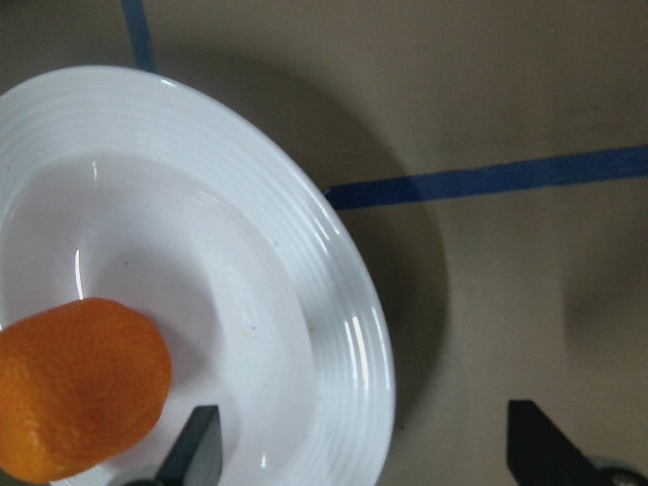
**Question:** Homework: in the wrist camera image, how far above or below the gripper axis is the white round plate @ [147, 199]? Answer in cm. Count up as positive.
**Answer:** +7

**Question:** what's the forward distance to the white round plate @ [147, 199] from the fingertips along the tool axis
Answer in cm.
**Answer:** 4

**Question:** How far ahead of your fingertips is the orange @ [86, 363], counting only the way the gripper faces? Answer in cm.
**Answer:** 2

